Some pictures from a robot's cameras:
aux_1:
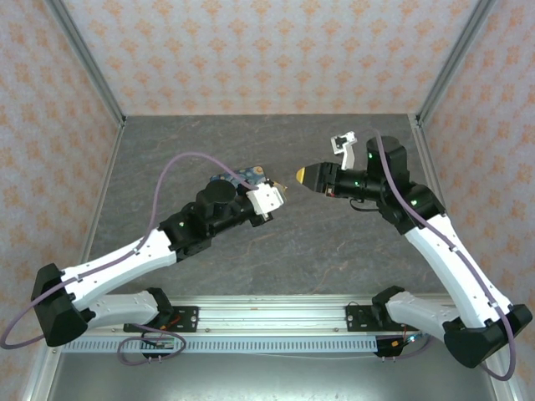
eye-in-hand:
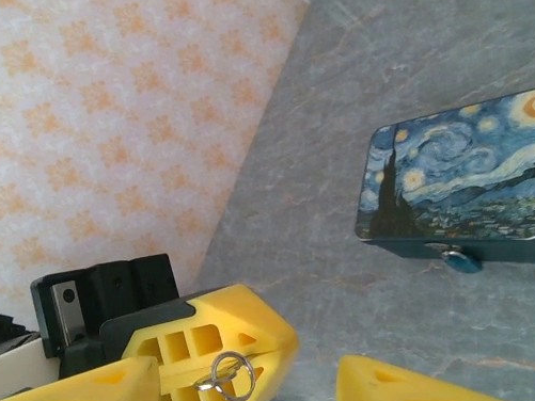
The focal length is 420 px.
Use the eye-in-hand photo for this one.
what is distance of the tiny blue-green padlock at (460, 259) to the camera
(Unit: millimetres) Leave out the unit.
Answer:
391
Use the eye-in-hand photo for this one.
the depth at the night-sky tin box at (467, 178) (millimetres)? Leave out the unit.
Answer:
364
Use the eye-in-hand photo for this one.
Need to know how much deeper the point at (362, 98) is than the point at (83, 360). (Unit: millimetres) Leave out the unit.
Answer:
457
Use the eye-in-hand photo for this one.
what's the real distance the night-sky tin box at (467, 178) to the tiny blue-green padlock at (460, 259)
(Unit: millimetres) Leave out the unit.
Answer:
79
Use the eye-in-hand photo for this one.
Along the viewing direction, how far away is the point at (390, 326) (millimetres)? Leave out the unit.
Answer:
448
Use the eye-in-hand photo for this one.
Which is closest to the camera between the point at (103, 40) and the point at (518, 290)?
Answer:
point at (518, 290)
